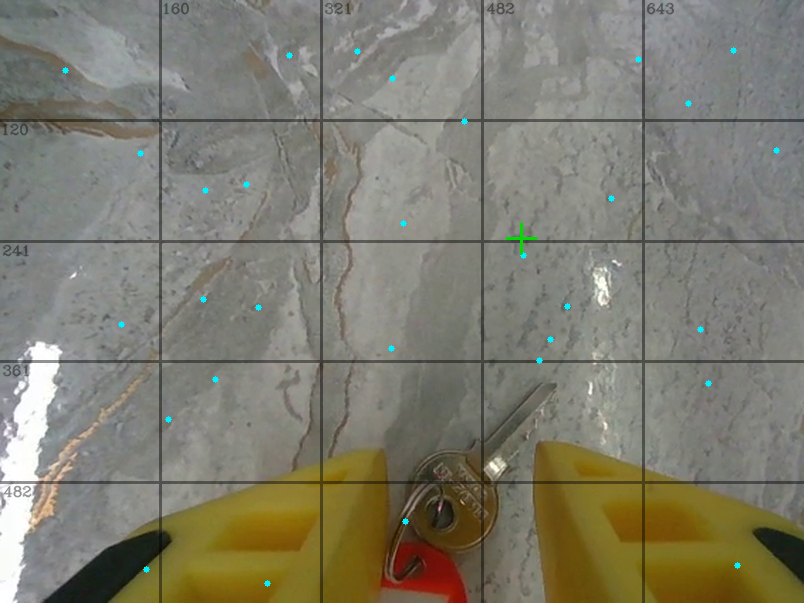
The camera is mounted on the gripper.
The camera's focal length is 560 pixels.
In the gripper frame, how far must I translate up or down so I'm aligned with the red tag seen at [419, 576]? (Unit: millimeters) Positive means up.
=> -21
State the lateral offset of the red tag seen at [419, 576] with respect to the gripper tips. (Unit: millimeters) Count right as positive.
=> -8
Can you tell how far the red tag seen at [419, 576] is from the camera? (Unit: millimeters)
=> 98
